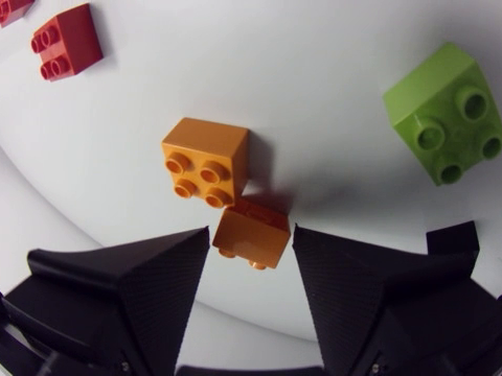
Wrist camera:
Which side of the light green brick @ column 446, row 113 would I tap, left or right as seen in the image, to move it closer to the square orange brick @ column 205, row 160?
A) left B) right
B) right
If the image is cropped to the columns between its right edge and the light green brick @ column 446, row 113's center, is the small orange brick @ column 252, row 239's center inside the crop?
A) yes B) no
B) no
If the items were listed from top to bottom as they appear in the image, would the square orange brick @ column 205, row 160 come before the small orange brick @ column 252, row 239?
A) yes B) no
A) yes
